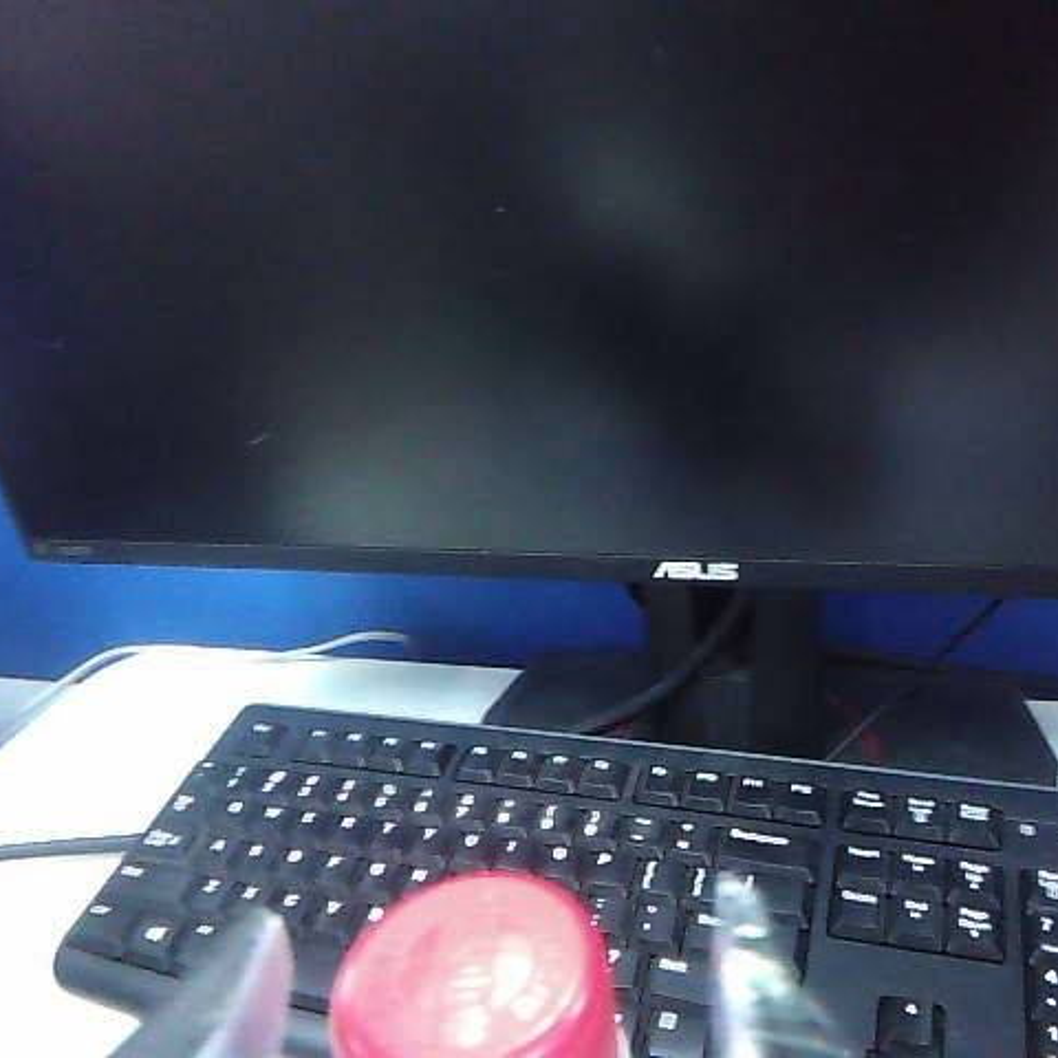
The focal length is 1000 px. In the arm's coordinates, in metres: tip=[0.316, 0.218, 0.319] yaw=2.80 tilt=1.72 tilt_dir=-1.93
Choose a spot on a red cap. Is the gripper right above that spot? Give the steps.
Red cap: pixel (479, 968)
Spot straight below the gripper: (528, 1042)
Error right in the image ≈ -0.006 m
Error up in the image ≈ 0.010 m
Image right, in the arm's axes = (cos(yaw), sin(yaw)) = (cos(2.80), sin(2.80)) = (-0.942, 0.335)
Image up, in the arm's axes = (-sin(yaw), cos(yaw)) = (-0.335, -0.942)
Move = error right × image right + error up × image up = -0.006 × (-0.942, 0.335) + 0.010 × (-0.335, -0.942) = (0.002, -0.011) m
Goal = tip + move = (0.316, 0.218) + (0.002, -0.011) = (0.318, 0.207) m
Distance to move = √(0.002² + (-0.011)²) = 0.011 m
Lined up (within 0.02 m)? 0.011 < 0.02, so yes
